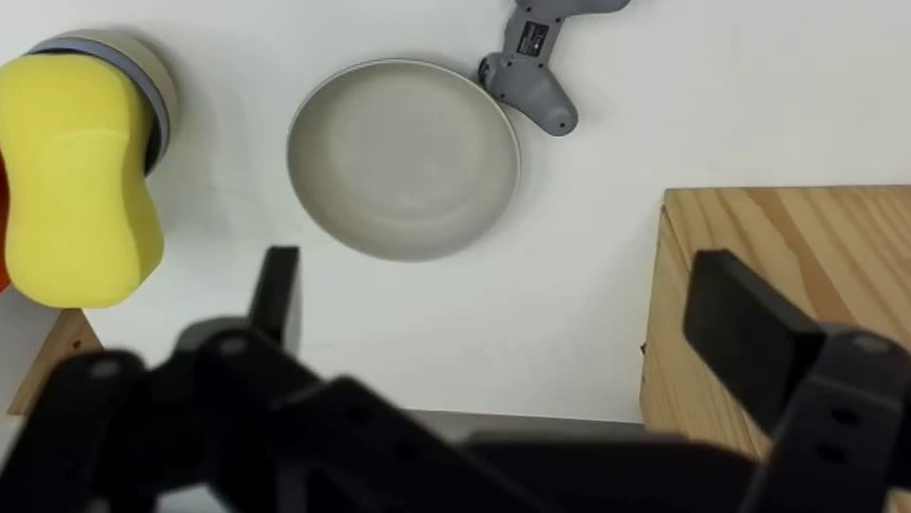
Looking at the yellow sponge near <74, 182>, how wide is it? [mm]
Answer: It measures about 116 mm.
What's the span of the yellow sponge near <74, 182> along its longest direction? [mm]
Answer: I'd guess 226 mm.
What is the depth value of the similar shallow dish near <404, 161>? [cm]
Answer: That's 73.9 cm.
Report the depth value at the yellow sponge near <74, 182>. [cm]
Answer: 62.3 cm, roughly.
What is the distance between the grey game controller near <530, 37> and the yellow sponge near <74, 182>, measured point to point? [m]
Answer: It comes to 0.414 m.
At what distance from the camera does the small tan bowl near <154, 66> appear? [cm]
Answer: The small tan bowl near <154, 66> sits about 67.3 cm away.
